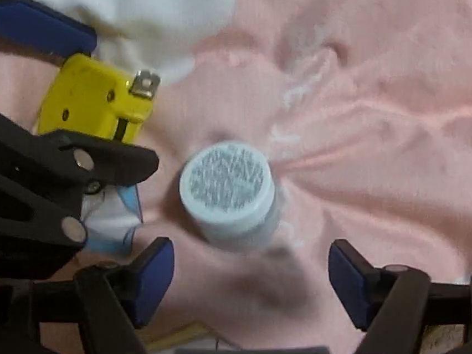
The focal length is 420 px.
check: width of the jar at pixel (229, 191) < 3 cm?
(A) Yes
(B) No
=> (B)
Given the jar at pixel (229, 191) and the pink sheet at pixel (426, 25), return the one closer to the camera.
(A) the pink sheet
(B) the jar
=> (B)
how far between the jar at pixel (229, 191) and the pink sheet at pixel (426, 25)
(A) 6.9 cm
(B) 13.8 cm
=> (B)
